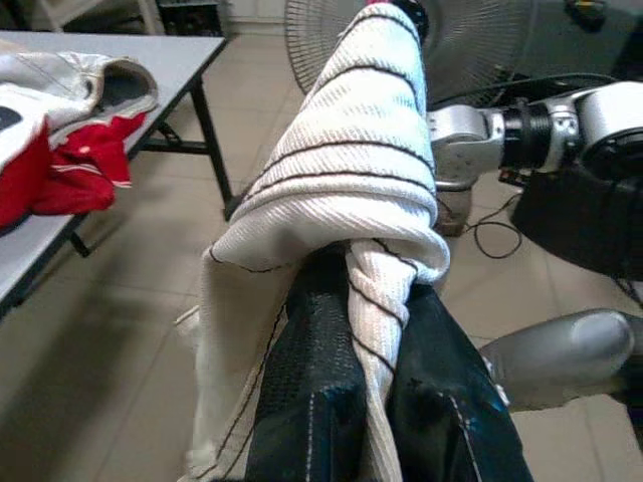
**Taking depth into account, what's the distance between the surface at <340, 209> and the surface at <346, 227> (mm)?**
3 millimeters.

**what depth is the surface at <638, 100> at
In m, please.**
0.32 meters.

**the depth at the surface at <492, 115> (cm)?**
36 centimeters.

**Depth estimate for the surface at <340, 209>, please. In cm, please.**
7 centimeters.

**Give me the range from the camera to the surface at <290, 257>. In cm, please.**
8 centimeters.

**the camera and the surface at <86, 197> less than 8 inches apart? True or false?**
False.

